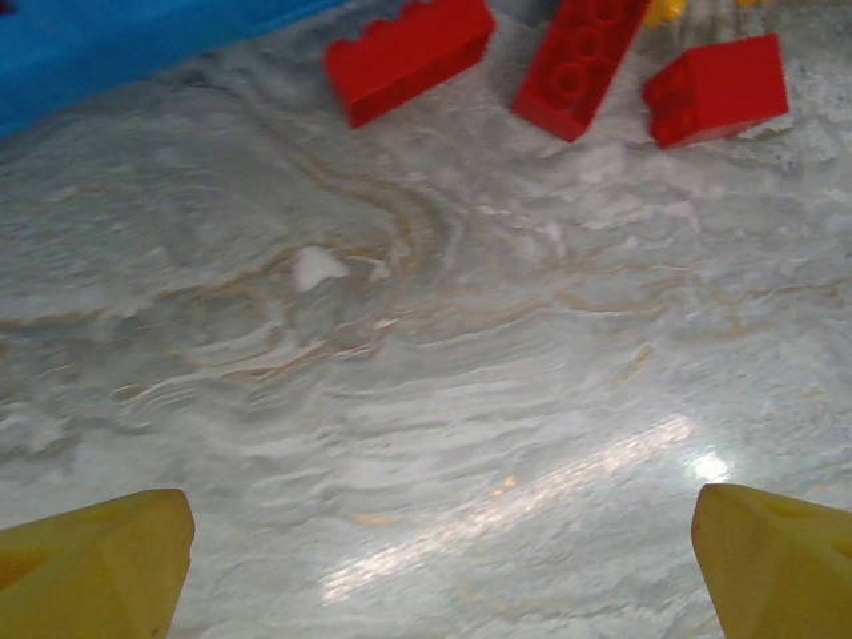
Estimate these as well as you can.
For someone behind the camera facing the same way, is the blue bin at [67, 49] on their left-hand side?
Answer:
yes
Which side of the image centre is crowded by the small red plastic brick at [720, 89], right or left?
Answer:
right
